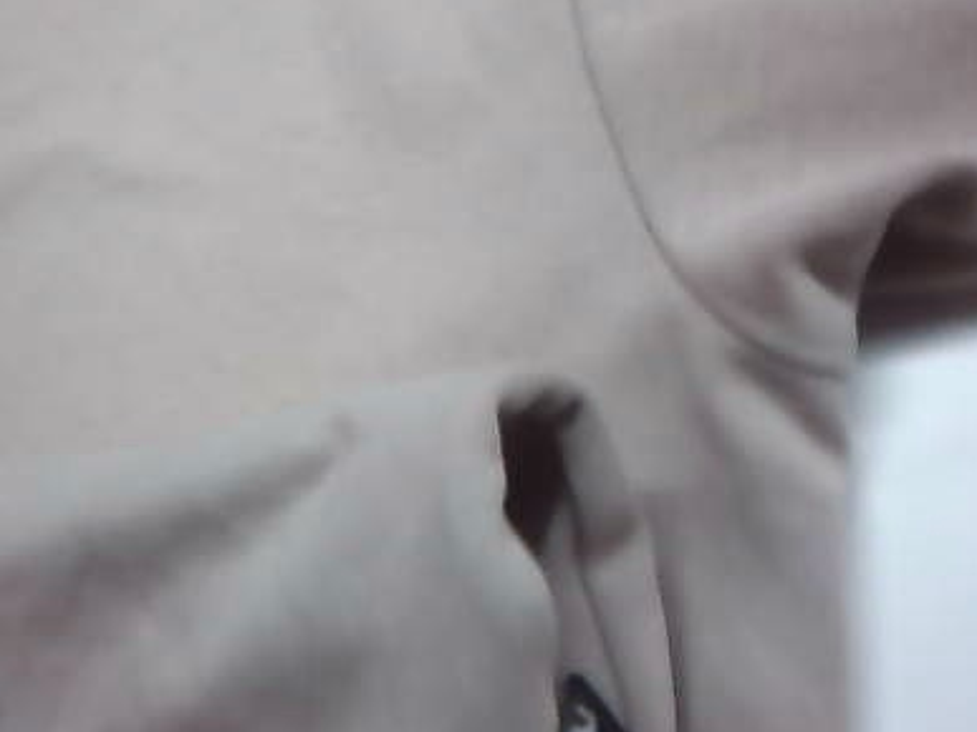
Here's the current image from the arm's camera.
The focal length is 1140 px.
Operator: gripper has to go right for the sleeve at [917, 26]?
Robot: Yes
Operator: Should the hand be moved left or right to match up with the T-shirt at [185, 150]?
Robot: To reach the T-shirt at [185, 150], the hand has to go left.
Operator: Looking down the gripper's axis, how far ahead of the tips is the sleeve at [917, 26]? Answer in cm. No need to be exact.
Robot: Measured along the approach axis, the fingertips are short of the sleeve at [917, 26] by 11 cm.
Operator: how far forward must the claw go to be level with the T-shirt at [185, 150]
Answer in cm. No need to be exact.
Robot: The fingertips would draw even with the T-shirt at [185, 150] after a forward move of 17 cm.
